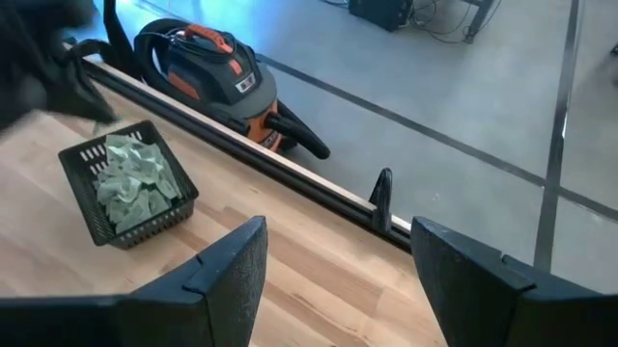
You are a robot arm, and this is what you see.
range to the basket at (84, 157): 0.40 m
required lateral move for the basket: Left
